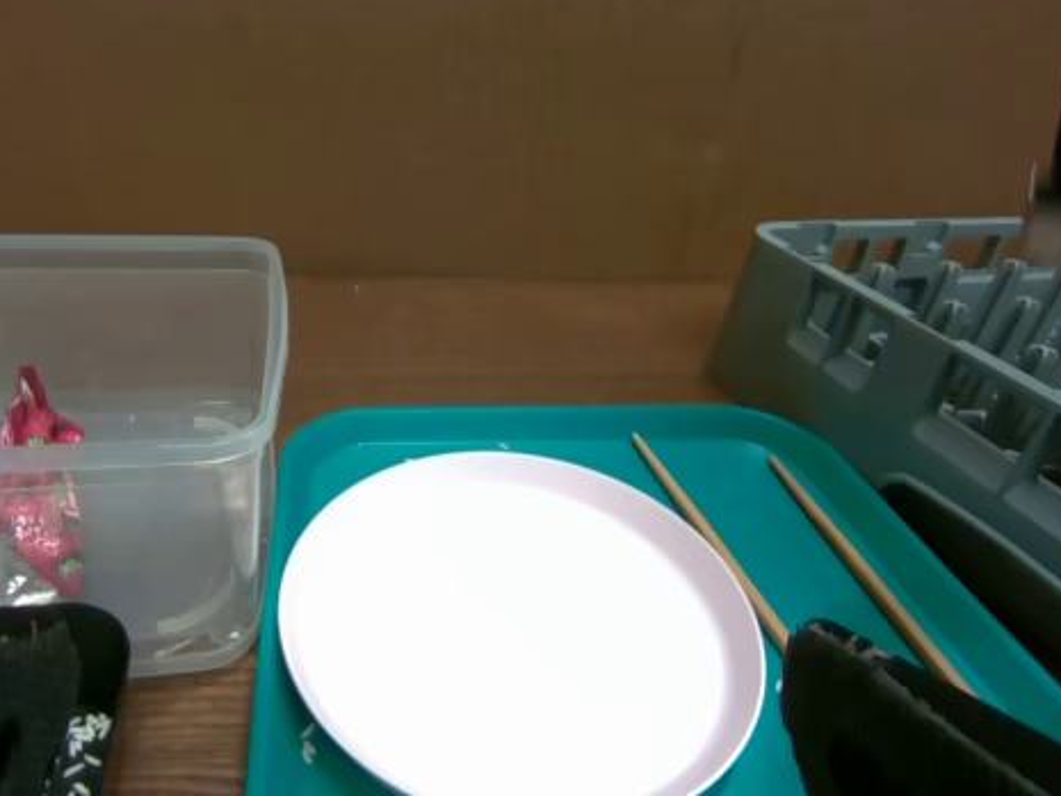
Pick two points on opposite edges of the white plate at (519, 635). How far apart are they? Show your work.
Actual size ≈ 18.4 cm
Opposite edges: (279, 624), (756, 624)
Size in the image = 756 − 279 = 477 px
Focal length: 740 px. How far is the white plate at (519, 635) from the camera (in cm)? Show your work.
Distance from the camera = focal length × actual size / size in the image = 740 × 18.4 / 477 = 28.5 cm
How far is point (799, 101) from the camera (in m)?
0.582
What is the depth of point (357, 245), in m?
0.604
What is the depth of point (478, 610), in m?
0.307
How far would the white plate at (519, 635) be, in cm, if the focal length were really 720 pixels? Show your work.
Distance from the camera = focal length × actual size / size in the image = 720 × 18.4 / 477 = 27.8 cm
